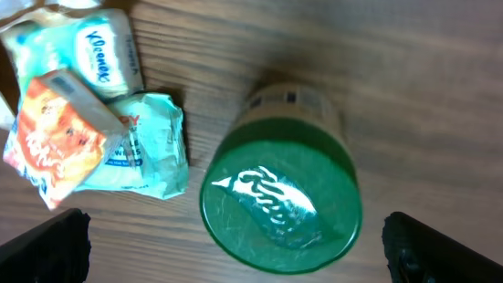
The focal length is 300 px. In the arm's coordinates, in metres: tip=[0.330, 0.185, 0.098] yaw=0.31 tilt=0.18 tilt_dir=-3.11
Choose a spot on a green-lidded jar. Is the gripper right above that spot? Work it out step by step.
Green-lidded jar: at (280, 199)
Going straight down, the gripper lands at: (249, 196)
Error right in the picture ≈ 0.012 m
Error up in the picture ≈ 0.000 m
Picture right, in the arm's axes = (cos(yaw), sin(yaw)) = (cos(0.31), sin(0.31)) = (0.952, 0.305)
Picture up, in the arm's axes = (-sin(yaw), cos(yaw)) = (-0.305, 0.952)
Move = error right × picture right + error up × picture up = 0.012 × (0.952, 0.305) + 0.000 × (-0.305, 0.952) = (0.011, 0.004) m
Goal = tip + move = (0.330, 0.185) + (0.011, 0.004) = (0.341, 0.189) m
Length of the move = √(0.011² + 0.004²) = 0.012 m
Lined up (within 0.02 m)? 0.012 < 0.02, so yes
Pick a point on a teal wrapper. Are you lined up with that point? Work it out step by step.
Teal wrapper: at (147, 110)
Going straight down, the gripper lands at: (249, 196)
Error right in the picture ≈ -0.075 m
Error up in the picture ≈ 0.003 m
Picture right, in the arm's axes = (cos(yaw), sin(yaw)) = (cos(0.31), sin(0.31)) = (0.952, 0.305)
Picture up, in the arm's axes = (-sin(yaw), cos(yaw)) = (-0.305, 0.952)
Move = error right × picture right + error up × picture up = -0.075 × (0.952, 0.305) + 0.003 × (-0.305, 0.952) = (-0.072, -0.020) m
Goal = tip + move = (0.330, 0.185) + (-0.072, -0.020) = (0.258, 0.165) m
Length of the move = √((-0.072)² + (-0.020)²) = 0.075 m
Lined up (within 0.02 m)? 0.075 ≥ 0.02, so no
